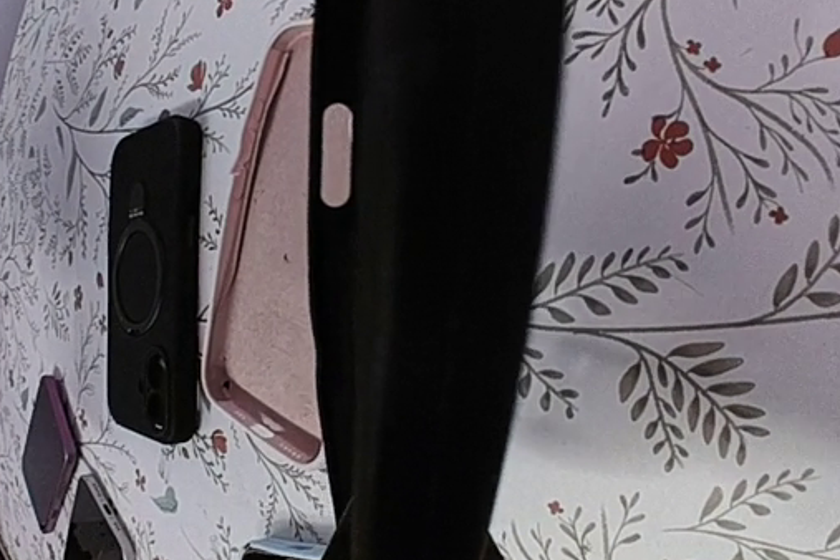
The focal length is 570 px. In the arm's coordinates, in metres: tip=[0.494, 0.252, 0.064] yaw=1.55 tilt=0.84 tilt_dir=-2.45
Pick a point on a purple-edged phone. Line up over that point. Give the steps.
Purple-edged phone: at (52, 449)
Spot straight below the gripper: (537, 450)
Gap right in the image ≈ -0.346 m
Gap up in the image ≈ -0.060 m
Image right, in the arm's axes = (cos(yaw), sin(yaw)) = (cos(1.55), sin(1.55)) = (0.021, 1.000)
Image up, in the arm's axes = (-sin(yaw), cos(yaw)) = (-1.000, 0.021)
Move = gap right * image right + gap up * image up = -0.346 * (0.021, 1.000) + (-0.060) * (-1.000, 0.021) = (0.053, -0.347) m
New position = tip + move = (0.494, 0.252) + (0.053, -0.347) = (0.547, -0.095) m
Distance to move = sqrt(0.053^2 + (-0.347)^2) = 0.351 m
Lined up already (within 0.02 m)? 0.351 >= 0.02, so no
